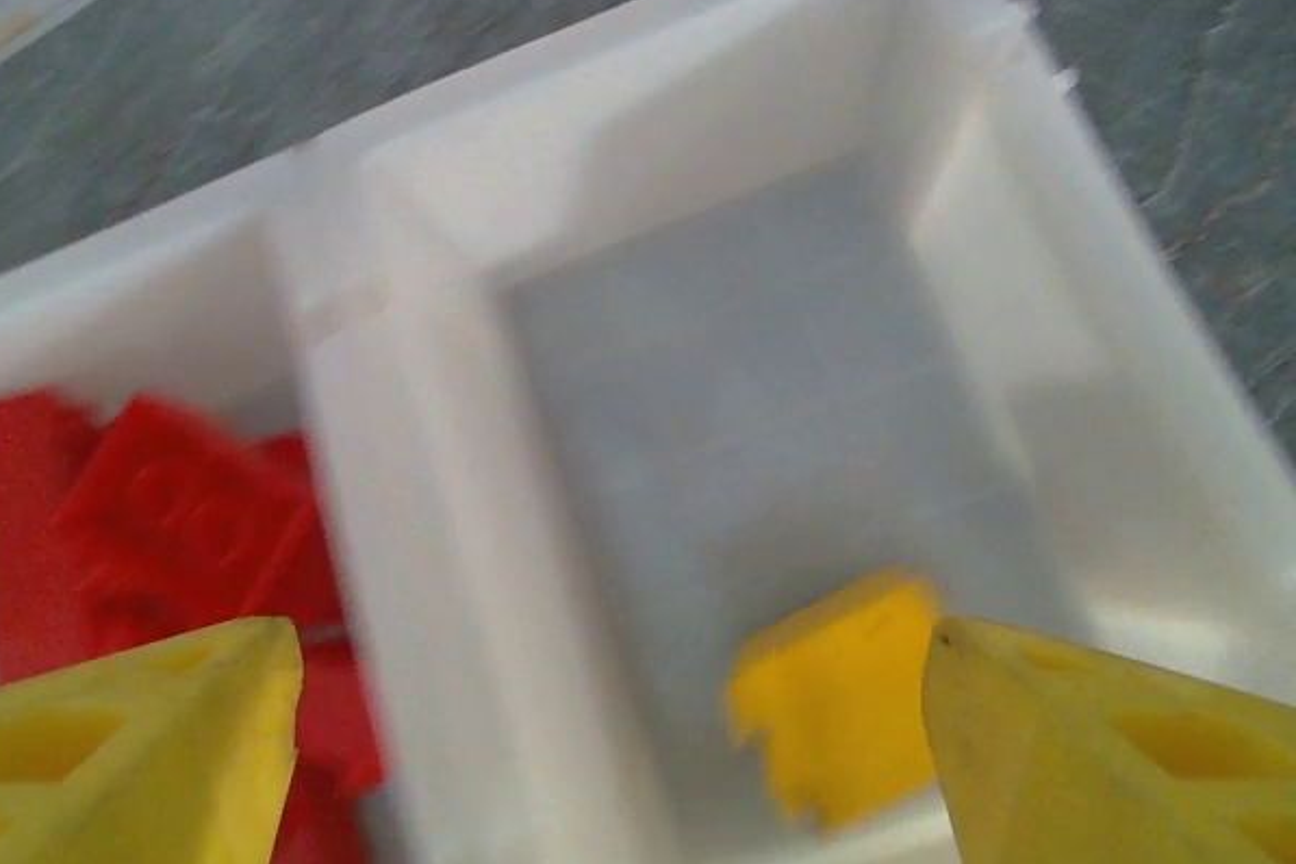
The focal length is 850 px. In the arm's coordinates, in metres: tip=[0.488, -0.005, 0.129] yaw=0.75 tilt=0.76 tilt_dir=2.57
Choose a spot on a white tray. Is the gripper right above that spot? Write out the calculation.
White tray: at (428, 543)
Spot straight below the gripper: (721, 619)
Error right in the image ~ -0.036 m
Error up in the image ~ 0.014 m
Image right, in the arm's axes = (cos(yaw), sin(yaw)) = (cos(0.75), sin(0.75)) = (0.732, 0.682)
Image up, in the arm's axes = (-sin(yaw), cos(yaw)) = (-0.682, 0.732)
Move = error right * image right + error up * image up = -0.036 * (0.732, 0.682) + 0.014 * (-0.682, 0.732) = (-0.036, -0.014) m
Goal = tip + move = (0.488, -0.005) + (-0.036, -0.014) = (0.452, -0.019) m
Length of the move = sqrt((-0.036)**2 + (-0.014)**2) = 0.039 m
Lined up (within 0.02 m)? 0.039 >= 0.02, so no
